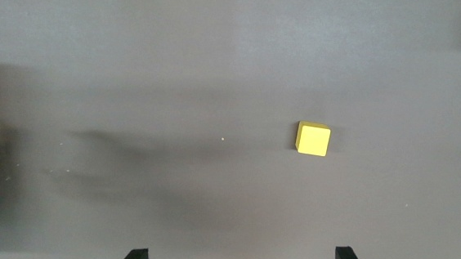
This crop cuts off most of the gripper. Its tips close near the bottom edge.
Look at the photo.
| fingers to the small bright-yellow cube forward along the gripper's axis | 15.7in |
| the small bright-yellow cube lateral offset from jaws | right: 4.0in |
